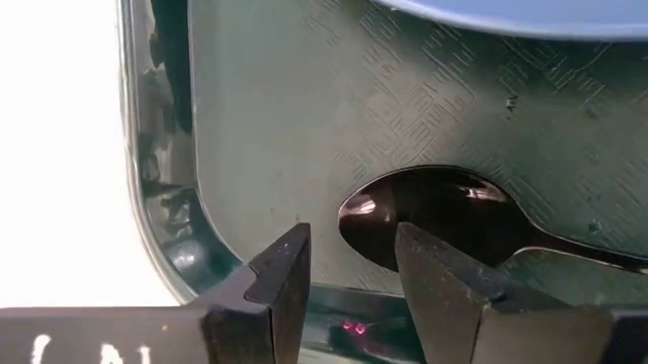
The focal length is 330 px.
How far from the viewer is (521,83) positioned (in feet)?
0.340

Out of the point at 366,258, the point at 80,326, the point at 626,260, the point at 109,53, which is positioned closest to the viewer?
the point at 80,326

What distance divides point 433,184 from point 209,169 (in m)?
0.107

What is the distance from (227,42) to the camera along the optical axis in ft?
0.503

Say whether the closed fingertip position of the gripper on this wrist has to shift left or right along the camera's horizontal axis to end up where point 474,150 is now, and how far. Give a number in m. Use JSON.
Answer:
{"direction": "right", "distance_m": 0.041}

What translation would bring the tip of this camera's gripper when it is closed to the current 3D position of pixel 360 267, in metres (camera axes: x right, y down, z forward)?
(0.004, 0.015, 0.024)

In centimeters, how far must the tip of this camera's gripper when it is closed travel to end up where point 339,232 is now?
2.8

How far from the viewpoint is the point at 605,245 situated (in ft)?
0.322

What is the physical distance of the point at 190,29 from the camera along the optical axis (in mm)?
157

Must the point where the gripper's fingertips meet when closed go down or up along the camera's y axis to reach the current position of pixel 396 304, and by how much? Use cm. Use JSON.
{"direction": "down", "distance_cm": 2.8}

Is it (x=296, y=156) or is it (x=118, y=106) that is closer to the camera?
(x=296, y=156)

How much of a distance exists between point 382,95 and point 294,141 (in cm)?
4.3

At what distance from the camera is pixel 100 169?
0.202 metres

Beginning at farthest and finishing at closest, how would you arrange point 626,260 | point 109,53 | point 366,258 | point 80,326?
point 109,53 → point 366,258 → point 626,260 → point 80,326

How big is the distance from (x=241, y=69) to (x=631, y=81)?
0.142 meters

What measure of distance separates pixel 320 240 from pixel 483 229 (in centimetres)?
6.4

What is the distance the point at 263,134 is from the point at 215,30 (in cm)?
5.6

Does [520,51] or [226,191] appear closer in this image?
[520,51]

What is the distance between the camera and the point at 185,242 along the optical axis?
0.161 m

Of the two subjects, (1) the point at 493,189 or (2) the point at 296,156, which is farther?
(2) the point at 296,156

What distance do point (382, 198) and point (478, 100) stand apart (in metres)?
0.047

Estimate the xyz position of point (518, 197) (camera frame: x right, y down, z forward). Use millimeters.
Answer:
(63, 4, 107)

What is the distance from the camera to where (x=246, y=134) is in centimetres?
15.4

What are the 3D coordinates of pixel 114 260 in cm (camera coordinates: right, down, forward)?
(-13.2, 4.7, 20.3)

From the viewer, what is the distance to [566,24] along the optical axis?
3.32 inches

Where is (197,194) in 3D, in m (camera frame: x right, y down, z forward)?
(-0.065, 0.005, 0.165)

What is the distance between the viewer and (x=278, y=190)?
149 mm
